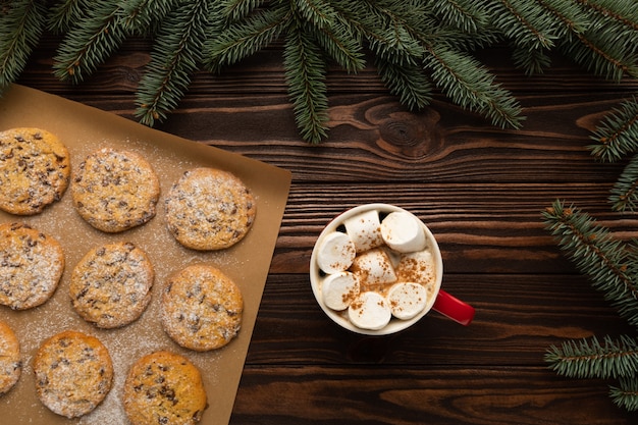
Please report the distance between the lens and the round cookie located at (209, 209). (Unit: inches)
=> 25.1
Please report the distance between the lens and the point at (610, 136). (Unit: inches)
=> 24.8
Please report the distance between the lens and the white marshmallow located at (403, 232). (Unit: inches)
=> 23.6
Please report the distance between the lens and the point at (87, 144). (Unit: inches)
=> 25.3
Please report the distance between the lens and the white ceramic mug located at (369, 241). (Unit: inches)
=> 23.9
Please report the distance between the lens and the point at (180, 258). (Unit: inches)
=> 25.3
